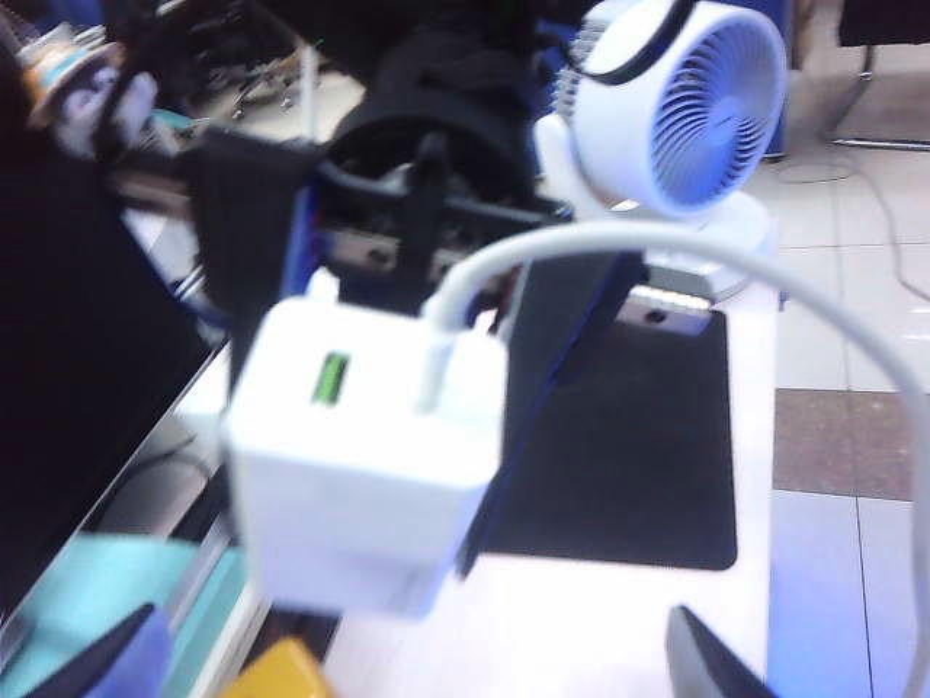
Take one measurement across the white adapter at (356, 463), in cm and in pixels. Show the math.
Physical size ≈ 4.2 cm
Opposite edges: (227, 436), (484, 490)
Size in the image = sqrt((484 - 227)^2 + (490 - 436)^2) = 263 px
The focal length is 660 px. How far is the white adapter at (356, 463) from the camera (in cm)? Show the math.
Depth = focal length * physical size / size in the image = 660 * 4.2 / 263 = 10.5 cm
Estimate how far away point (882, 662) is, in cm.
109.5
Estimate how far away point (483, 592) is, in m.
0.540
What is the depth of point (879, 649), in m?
1.111
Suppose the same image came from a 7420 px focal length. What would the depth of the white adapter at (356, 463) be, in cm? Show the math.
Depth = focal length * physical size / size in the image = 7420 * 4.2 / 263 = 118.5 cm
